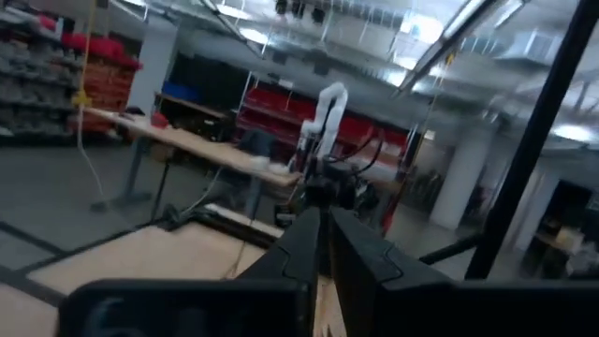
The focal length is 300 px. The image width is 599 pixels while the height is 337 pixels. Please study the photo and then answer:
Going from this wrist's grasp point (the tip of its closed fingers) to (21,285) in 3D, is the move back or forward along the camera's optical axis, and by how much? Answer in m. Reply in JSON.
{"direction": "forward", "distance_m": 0.247}

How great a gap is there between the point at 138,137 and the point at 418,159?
3930 millimetres

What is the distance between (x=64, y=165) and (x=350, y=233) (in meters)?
4.146

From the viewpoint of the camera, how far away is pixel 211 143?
9.659 ft

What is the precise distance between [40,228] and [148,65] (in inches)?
148.81

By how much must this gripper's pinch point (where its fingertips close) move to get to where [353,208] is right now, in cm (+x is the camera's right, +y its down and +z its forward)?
(11.3, 6.9, 61.5)

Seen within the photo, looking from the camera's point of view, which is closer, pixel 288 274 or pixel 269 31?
pixel 288 274

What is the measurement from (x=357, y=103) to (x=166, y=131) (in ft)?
10.071

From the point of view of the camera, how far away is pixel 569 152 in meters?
4.144

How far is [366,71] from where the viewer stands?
478.1 centimetres

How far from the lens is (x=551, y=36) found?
10.618ft

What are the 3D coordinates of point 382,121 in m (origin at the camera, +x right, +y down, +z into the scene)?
(1.288, -0.798, 4.829)

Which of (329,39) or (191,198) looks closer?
(191,198)

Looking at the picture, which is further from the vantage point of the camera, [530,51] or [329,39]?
[329,39]

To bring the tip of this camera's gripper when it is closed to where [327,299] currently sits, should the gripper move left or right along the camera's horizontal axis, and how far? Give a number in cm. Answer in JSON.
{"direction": "right", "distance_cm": 4.6}

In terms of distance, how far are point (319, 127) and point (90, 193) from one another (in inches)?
88.04

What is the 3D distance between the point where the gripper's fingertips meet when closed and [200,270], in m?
0.474

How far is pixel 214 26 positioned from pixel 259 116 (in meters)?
1.665

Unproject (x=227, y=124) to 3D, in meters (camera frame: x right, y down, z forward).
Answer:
(-0.844, -0.531, 3.473)

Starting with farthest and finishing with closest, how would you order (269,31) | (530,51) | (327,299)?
(269,31) → (530,51) → (327,299)

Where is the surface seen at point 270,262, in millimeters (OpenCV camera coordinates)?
(-7, 20, 66)

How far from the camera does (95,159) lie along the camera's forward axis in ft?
12.484

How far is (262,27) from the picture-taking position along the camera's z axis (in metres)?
4.681

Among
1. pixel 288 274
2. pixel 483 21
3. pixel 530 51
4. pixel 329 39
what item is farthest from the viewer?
pixel 329 39

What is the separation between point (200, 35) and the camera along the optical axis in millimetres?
5042

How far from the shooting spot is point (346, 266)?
8.4 cm

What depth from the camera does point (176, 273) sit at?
0.486m
